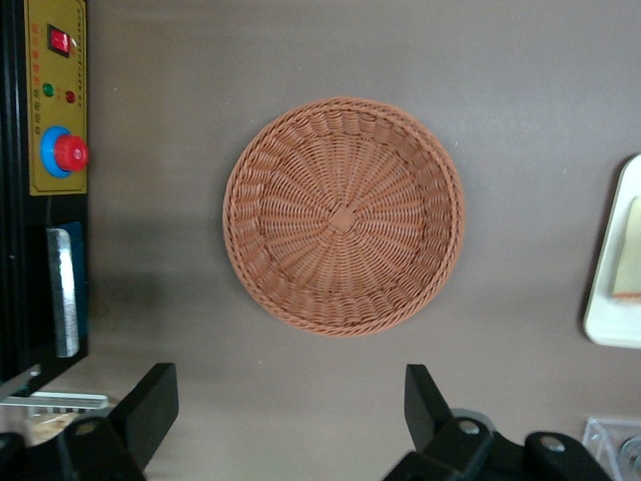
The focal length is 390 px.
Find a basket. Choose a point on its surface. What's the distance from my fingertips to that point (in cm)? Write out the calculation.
Where the fingertips would meet: at (294, 370), depth ~ 16.3 cm
Basket: at (344, 215), depth ~ 51.4 cm
Ahead = object depth - fingertip depth = 51.4 - 16.3 = 35.1 cm
Right of the fingertips ~ 4.0 cm
Down from the fingertips ~ -9.2 cm
Total distance = sqrt(ahead**2 + right**2 + down**2) = sqrt(35.1**2 + 4.0**2 + (-9.2)**2) = 36.5 cm
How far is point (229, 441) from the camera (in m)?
0.605
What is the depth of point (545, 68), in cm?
48.4
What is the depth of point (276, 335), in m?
0.567
